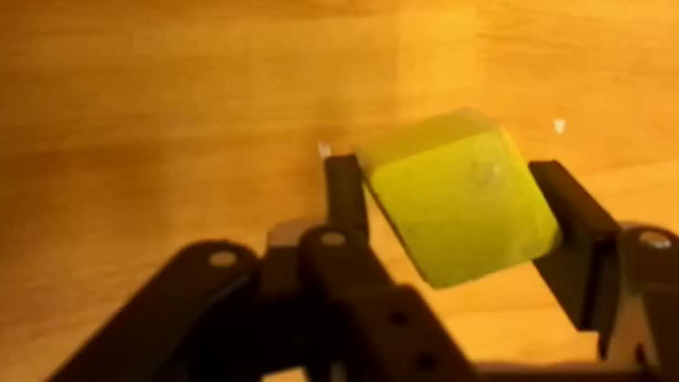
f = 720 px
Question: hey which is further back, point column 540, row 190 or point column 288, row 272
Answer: point column 540, row 190

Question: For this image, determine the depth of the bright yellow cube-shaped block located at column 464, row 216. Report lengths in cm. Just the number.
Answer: 15.0

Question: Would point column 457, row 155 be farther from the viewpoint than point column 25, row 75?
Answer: Nope

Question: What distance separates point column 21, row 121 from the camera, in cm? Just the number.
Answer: 20.5

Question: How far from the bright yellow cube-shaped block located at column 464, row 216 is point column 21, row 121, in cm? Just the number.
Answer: 13.2

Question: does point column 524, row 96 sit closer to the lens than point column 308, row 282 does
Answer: Nope

